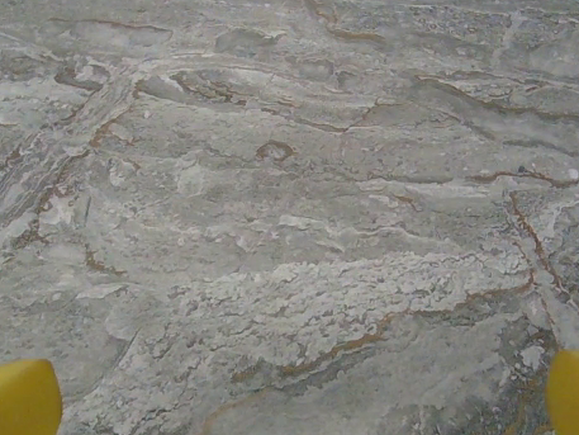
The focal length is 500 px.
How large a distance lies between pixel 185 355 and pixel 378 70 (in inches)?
6.28

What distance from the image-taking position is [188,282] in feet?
0.564

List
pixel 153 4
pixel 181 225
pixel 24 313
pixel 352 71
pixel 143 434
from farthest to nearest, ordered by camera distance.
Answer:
pixel 153 4 > pixel 352 71 > pixel 181 225 > pixel 24 313 > pixel 143 434

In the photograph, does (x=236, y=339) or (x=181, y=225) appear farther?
(x=181, y=225)

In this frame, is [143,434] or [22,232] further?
[22,232]

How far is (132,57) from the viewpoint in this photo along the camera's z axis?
242 millimetres

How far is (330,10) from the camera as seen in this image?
26.7 centimetres

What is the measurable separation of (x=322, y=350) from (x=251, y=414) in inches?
1.13

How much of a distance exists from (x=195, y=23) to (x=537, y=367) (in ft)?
0.733

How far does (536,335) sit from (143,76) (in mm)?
197

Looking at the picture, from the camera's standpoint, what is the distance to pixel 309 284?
172mm

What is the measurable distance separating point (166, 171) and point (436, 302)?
114mm

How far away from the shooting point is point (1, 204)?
0.624 feet

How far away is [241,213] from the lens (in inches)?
7.42

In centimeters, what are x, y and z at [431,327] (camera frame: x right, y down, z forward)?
(4.6, 3.6, 16.3)

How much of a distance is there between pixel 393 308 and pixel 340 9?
178 mm

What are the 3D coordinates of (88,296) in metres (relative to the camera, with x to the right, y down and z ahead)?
(-0.068, 0.026, 0.169)

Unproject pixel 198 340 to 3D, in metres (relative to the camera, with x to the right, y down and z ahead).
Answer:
(-0.029, 0.039, 0.160)

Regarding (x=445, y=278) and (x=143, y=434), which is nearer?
(x=143, y=434)

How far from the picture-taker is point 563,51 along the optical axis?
0.816ft

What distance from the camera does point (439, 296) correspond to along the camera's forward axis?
169 millimetres

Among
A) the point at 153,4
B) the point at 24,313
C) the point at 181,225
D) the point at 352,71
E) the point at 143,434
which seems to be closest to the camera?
the point at 143,434

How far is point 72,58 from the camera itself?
0.792 feet
